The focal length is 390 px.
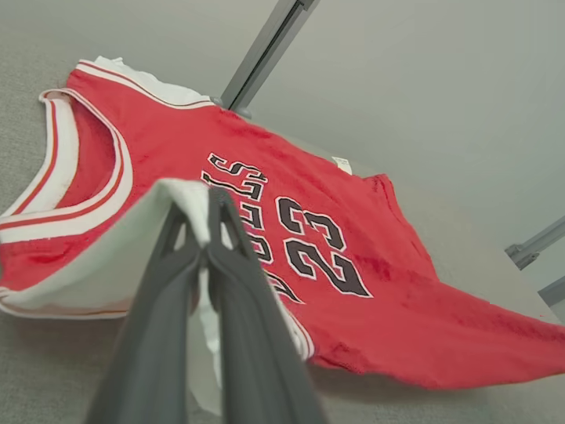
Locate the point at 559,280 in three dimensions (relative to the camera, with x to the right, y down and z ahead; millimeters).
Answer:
(812, 199, 1293)

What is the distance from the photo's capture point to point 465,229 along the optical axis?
62.9cm

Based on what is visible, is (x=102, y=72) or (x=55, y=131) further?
(x=102, y=72)

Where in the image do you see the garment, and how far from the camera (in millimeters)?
(340, 279), 355 millimeters

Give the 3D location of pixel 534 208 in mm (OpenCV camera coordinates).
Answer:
(735, -17, 1267)

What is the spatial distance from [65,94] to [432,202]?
534 millimetres

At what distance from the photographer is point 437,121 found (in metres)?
0.953

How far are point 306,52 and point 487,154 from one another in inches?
23.11

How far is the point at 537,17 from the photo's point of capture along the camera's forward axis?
2.641 ft

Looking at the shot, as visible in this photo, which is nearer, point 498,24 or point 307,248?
point 307,248

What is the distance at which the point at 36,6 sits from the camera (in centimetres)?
57.2

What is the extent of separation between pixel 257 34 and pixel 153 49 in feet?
0.655

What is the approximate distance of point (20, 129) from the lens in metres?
0.256

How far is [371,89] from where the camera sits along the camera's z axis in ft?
2.799

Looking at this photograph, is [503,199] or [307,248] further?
[503,199]

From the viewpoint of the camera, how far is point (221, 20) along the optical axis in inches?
26.33

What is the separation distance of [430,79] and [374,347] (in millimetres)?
725

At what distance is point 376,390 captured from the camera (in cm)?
30.8
